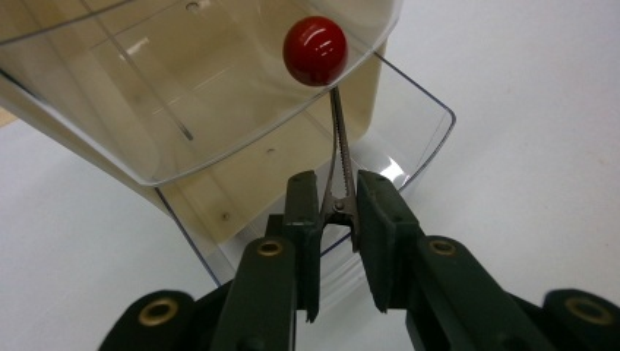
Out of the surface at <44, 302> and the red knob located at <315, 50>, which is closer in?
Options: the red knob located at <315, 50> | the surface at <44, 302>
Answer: the red knob located at <315, 50>
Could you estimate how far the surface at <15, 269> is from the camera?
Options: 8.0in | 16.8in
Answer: 8.0in
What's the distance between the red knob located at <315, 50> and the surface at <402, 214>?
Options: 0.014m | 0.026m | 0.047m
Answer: 0.047m
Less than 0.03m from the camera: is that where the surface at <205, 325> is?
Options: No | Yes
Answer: No
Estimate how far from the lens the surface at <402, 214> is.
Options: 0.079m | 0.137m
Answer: 0.079m
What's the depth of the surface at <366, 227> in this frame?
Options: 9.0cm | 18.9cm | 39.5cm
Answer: 9.0cm
